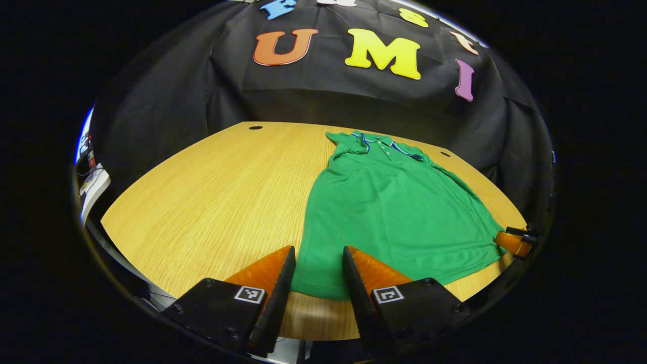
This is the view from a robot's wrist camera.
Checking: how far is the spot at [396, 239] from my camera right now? 6.8 inches.
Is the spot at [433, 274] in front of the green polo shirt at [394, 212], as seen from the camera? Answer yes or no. Yes.
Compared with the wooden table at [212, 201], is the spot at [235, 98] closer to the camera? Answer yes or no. No.
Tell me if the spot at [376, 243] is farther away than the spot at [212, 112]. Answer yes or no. No.
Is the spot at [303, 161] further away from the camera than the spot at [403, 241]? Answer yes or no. Yes.
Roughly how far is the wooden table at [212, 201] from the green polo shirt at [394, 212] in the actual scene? 10.4 inches.
